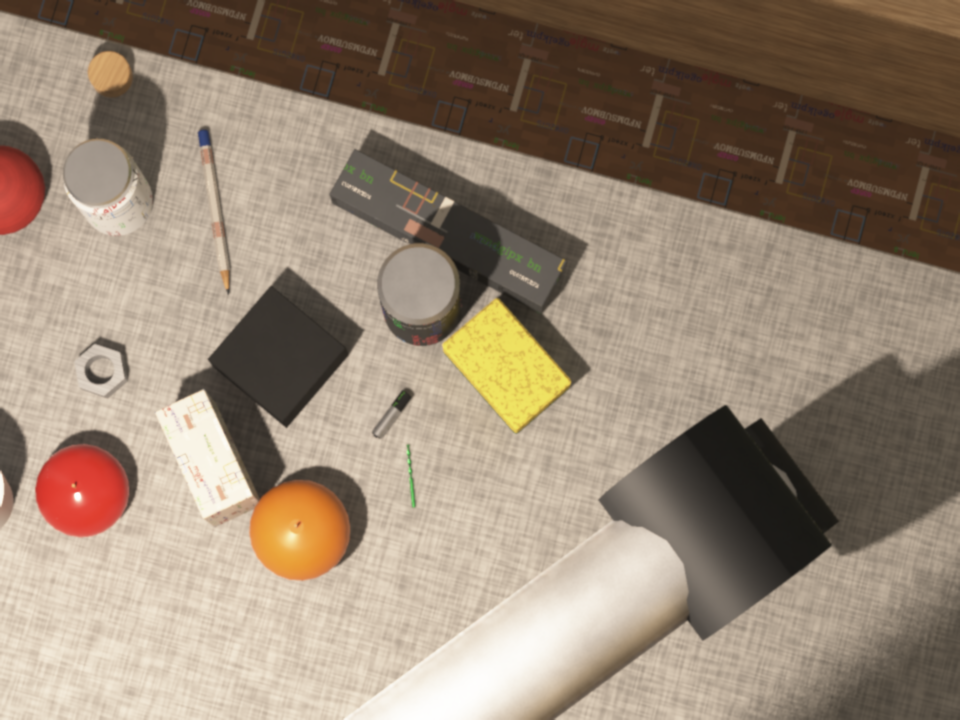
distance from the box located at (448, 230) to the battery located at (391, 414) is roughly 16 centimeters
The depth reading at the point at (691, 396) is 214 centimeters.
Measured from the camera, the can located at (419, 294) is 203 centimeters away.
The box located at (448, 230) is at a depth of 212 centimeters.
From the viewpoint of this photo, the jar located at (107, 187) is 205 centimeters away.
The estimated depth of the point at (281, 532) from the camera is 205 centimeters.
